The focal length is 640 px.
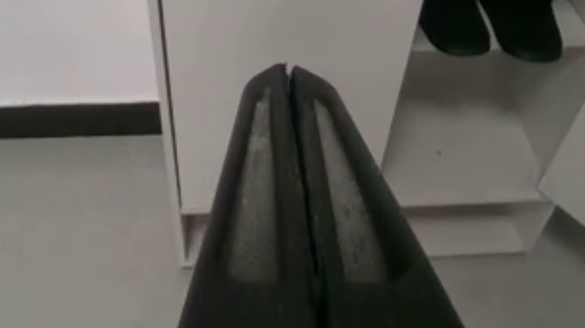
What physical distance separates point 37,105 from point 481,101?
64.9 centimetres

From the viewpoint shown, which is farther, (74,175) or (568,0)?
(74,175)

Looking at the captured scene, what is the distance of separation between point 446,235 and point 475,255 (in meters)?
0.051

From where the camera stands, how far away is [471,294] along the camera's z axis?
2.913 ft

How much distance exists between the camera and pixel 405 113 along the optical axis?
2.950ft

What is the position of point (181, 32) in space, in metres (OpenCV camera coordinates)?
(-0.097, -0.115, 0.540)

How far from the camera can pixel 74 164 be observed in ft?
3.132

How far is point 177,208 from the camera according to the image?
73.9cm

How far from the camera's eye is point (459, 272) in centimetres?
90.7

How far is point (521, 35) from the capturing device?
2.287 feet

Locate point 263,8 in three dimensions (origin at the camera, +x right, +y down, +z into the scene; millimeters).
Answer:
(-26, -133, 538)

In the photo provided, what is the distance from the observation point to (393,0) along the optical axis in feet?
1.832

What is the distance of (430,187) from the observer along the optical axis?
2.718ft

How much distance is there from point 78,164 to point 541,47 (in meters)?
0.658

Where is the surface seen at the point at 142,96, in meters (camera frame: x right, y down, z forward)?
(-0.229, -0.104, 0.951)

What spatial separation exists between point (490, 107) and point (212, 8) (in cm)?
52.0

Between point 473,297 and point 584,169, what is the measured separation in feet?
0.758

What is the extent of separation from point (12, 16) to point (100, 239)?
328 millimetres

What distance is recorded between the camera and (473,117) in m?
0.904
